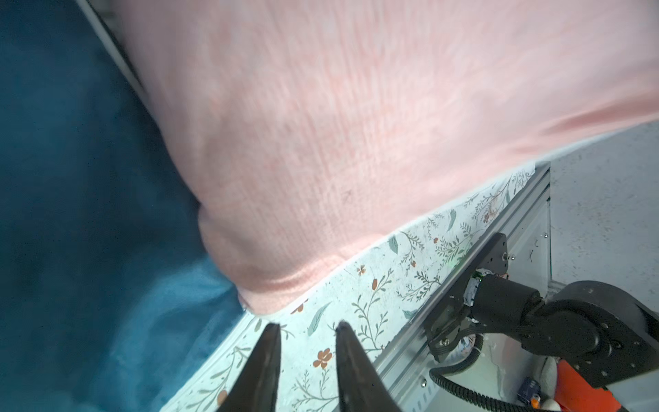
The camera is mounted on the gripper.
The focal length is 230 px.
Measure the sideways offset of the blue pillowcase at column 71, row 214 from the jaws. Give it in cm. A rough figure will do.
Answer: Left: 11 cm.
Is the gripper going to be short of the blue pillowcase at column 71, row 214 even after moving 4.9 cm in the direction it points? Yes or no?
Answer: No.
Up or down in the image to point at the blue pillowcase at column 71, row 214?
Answer: Up.
